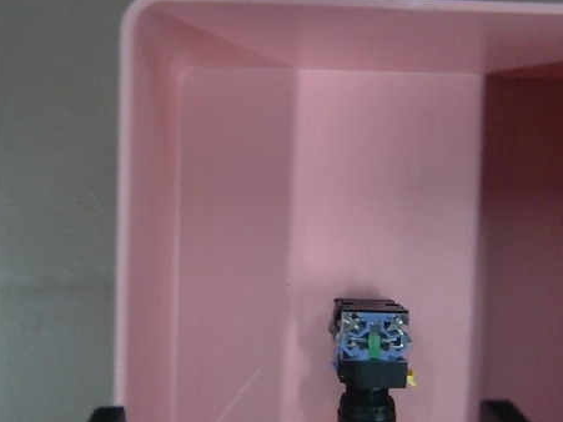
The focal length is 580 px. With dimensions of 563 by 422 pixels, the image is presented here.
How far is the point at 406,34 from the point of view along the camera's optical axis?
0.755 ft

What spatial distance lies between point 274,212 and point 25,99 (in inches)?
5.53

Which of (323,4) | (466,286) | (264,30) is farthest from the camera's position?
(466,286)

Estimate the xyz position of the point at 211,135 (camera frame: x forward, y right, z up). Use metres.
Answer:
(0.297, -0.036, 0.039)

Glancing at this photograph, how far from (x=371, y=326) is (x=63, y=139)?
18.2 centimetres

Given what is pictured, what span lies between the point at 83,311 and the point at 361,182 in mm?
162

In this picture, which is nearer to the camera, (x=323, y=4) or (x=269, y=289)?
(x=323, y=4)

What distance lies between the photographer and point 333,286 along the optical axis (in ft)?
1.014

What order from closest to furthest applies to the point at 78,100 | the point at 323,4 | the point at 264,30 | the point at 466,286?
1. the point at 323,4
2. the point at 264,30
3. the point at 78,100
4. the point at 466,286

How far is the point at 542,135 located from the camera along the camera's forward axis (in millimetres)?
311

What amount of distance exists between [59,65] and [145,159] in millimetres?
106

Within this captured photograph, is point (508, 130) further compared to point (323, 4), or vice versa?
point (508, 130)

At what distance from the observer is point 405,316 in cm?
28.6

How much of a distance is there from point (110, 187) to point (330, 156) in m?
0.116

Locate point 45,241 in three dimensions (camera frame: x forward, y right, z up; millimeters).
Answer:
(298, -123, -16)

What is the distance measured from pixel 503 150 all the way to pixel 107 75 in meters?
0.210

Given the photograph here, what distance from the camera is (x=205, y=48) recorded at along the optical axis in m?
0.257

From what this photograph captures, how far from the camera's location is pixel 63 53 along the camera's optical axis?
0.954 ft

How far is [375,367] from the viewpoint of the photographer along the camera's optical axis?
28.2 cm

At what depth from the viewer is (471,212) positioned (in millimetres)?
312

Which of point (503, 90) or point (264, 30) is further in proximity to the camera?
point (503, 90)

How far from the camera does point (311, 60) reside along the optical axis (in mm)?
279

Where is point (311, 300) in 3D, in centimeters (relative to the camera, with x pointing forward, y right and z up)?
(30.8, 1.6, -4.7)
